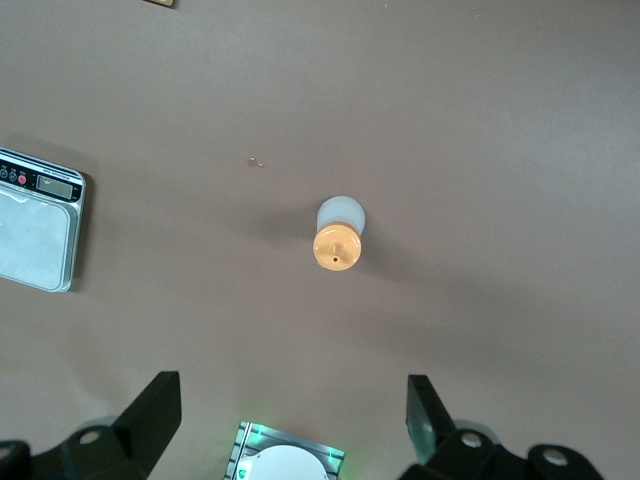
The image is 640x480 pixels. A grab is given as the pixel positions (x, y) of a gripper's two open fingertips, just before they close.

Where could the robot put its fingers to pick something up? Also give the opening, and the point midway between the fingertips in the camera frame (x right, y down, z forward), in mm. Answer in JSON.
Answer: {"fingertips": [[305, 241], [369, 248]], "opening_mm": 74, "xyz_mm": [17, 4, 441]}

